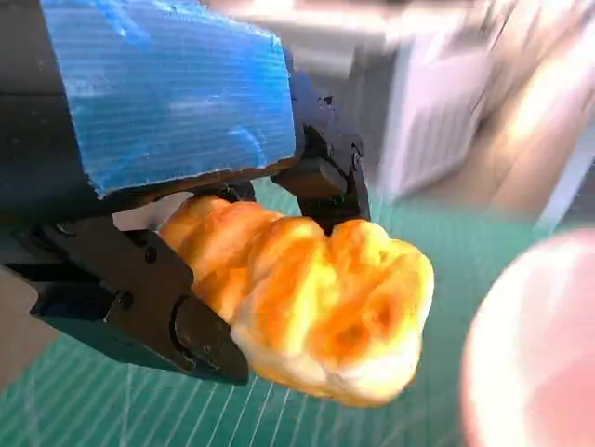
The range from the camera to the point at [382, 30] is 33.5 inches.
